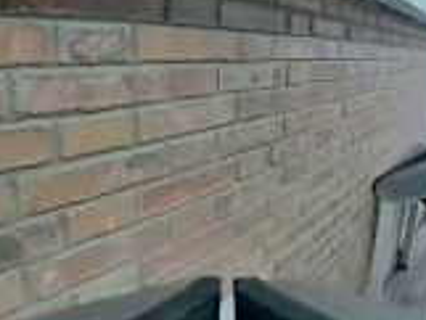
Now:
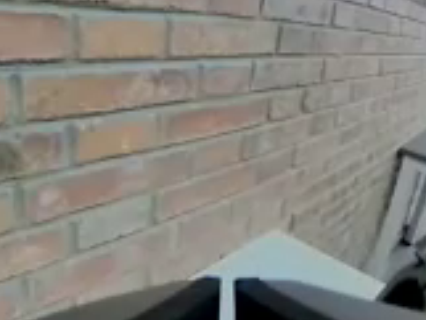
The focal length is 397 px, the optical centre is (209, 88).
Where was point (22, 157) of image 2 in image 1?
[24, 245]
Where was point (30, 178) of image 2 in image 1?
[32, 262]
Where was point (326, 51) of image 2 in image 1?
[285, 108]
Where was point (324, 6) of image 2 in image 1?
[277, 70]
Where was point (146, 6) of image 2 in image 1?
[114, 105]
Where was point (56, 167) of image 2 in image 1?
[53, 250]
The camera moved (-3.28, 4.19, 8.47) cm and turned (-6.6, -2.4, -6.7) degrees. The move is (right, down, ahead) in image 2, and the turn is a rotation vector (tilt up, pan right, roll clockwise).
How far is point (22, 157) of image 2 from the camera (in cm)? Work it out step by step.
In image 1: (24, 245)
Lens distortion: too large to triangulate
Depth by eye ≈ 37.3 cm
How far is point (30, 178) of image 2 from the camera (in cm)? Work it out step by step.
In image 1: (32, 262)
Lens distortion: too large to triangulate
Depth by eye ≈ 38.5 cm
